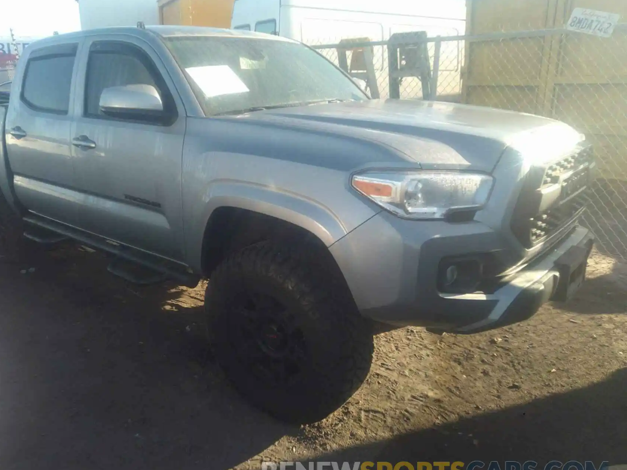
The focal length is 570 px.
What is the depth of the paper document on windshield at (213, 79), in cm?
314.6
